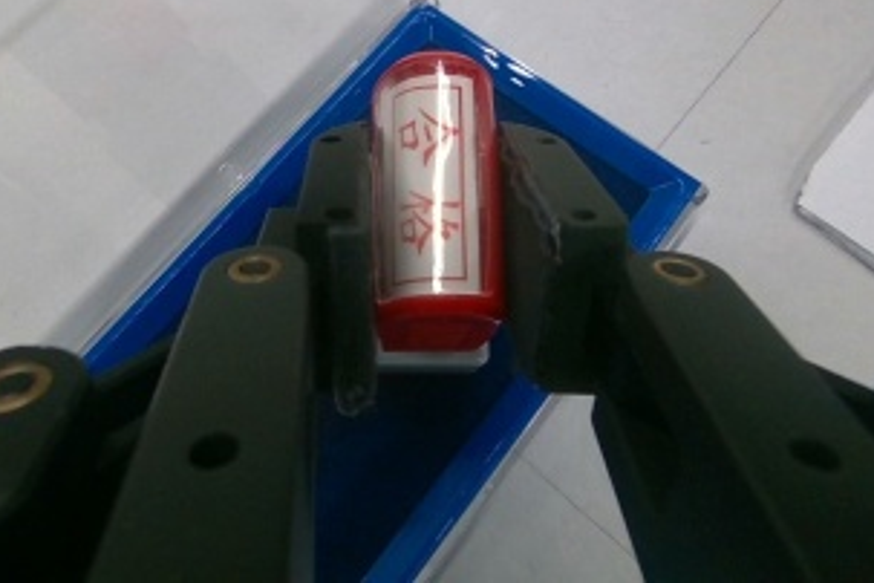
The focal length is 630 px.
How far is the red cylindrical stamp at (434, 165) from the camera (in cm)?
10.7
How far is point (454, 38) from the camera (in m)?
0.16
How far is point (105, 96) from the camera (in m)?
0.17
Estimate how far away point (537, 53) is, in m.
0.17
